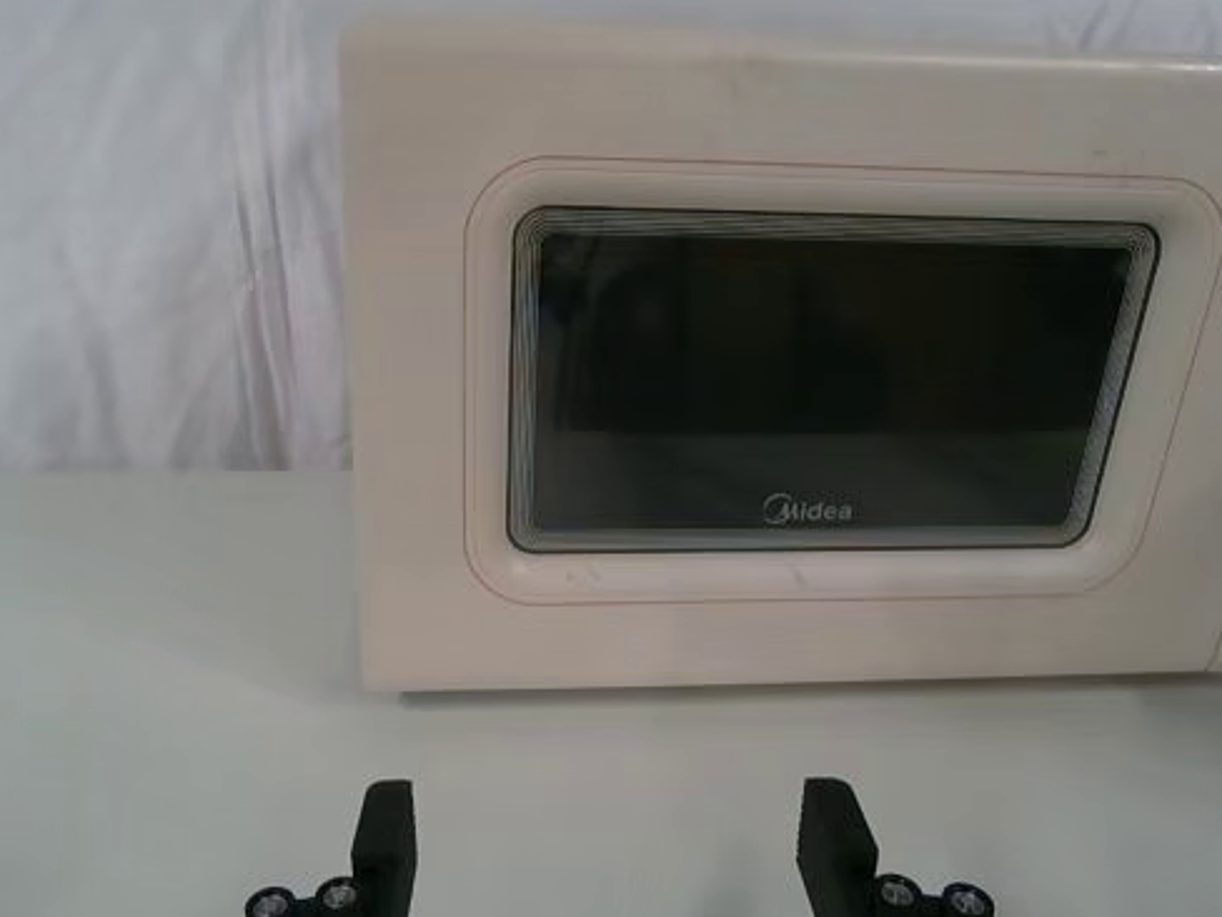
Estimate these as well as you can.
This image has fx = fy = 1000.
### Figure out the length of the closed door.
around 9.0 inches

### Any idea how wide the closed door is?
around 4.9 inches

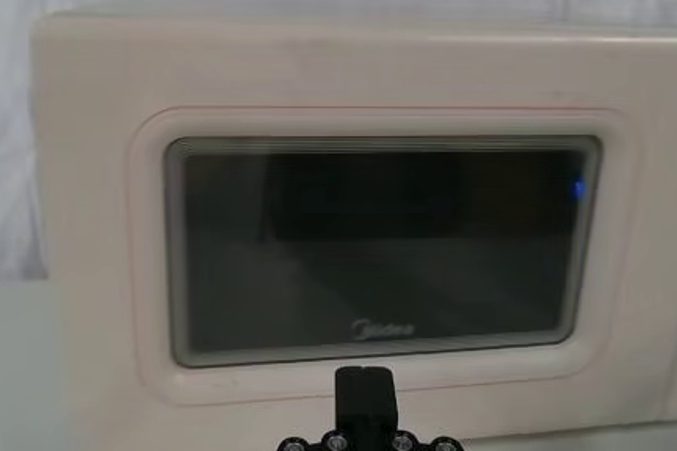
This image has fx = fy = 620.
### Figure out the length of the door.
around 8.9 inches

